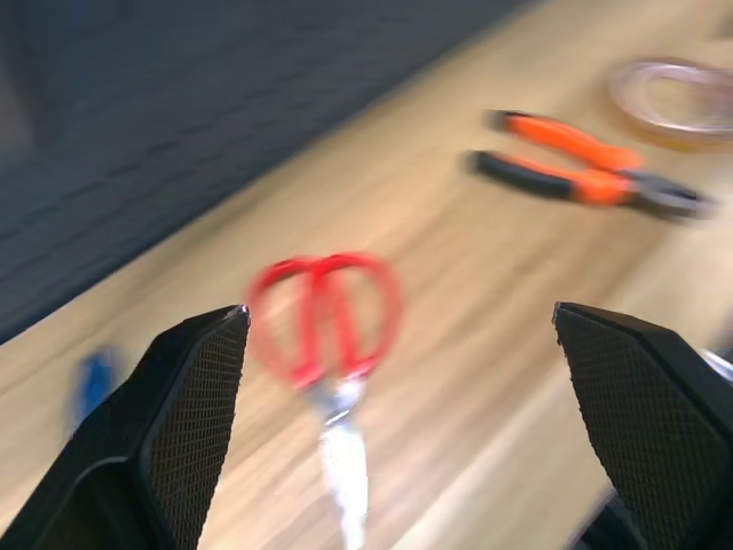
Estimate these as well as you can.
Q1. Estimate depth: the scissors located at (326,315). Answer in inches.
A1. 10.9 inches

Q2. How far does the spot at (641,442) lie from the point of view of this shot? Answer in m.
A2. 0.074 metres

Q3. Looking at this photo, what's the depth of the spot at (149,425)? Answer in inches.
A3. 2.4 inches

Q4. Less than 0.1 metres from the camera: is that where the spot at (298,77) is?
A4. no

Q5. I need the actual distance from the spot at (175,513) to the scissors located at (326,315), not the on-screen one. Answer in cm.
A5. 21.2 centimetres

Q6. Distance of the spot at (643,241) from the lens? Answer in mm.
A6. 295 millimetres

